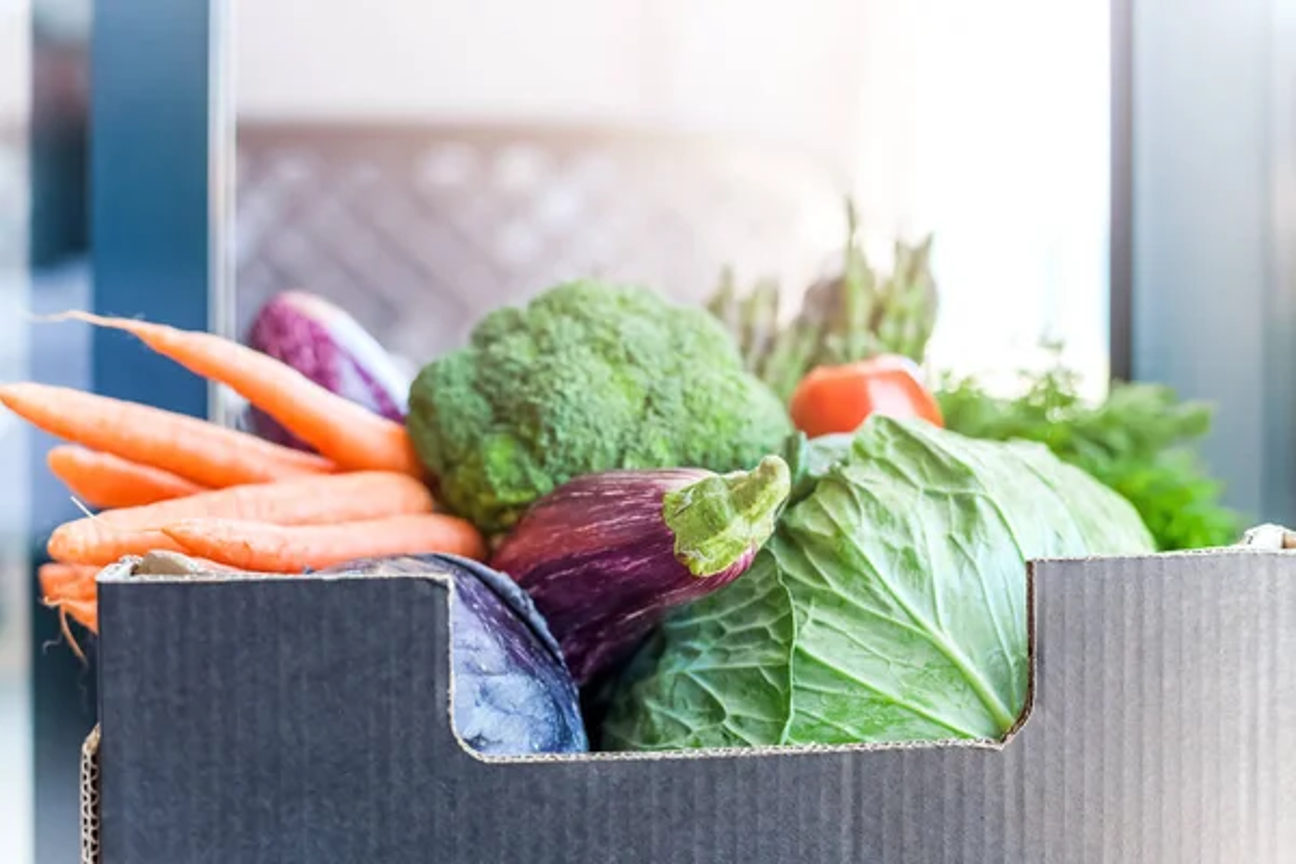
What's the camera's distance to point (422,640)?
518 mm.
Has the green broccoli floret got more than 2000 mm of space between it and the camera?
No.
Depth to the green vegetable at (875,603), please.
615 mm.
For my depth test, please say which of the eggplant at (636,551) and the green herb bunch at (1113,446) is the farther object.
The green herb bunch.
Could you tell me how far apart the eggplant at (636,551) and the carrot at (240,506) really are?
176 mm.
